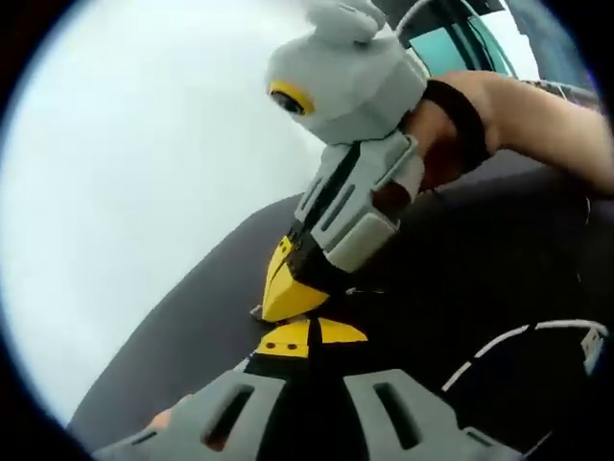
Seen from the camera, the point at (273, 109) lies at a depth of 0.628 meters.
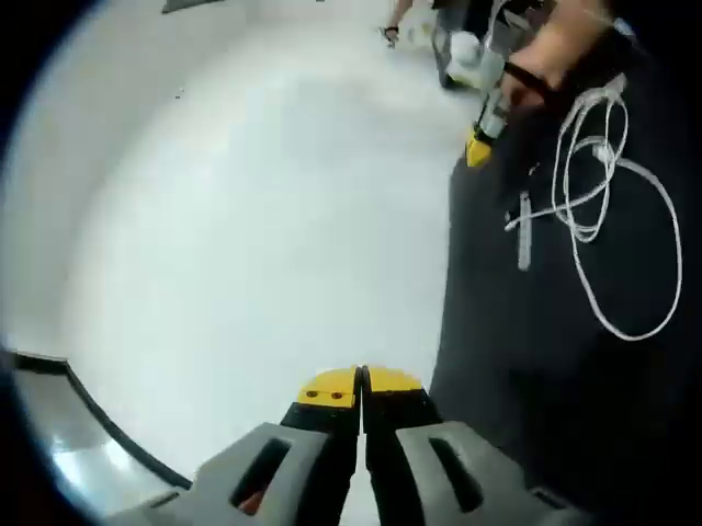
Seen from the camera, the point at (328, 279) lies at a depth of 0.572 meters.
